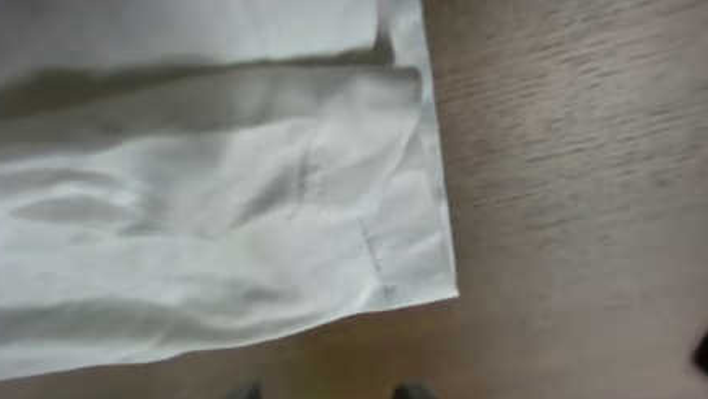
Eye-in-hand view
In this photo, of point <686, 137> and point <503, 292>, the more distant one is point <503, 292>.
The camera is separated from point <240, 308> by 0.19 m.
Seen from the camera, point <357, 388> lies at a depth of 0.24 m.
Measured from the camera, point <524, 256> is 0.19 m away.
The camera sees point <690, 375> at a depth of 0.26 m.
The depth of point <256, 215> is 0.16 m.
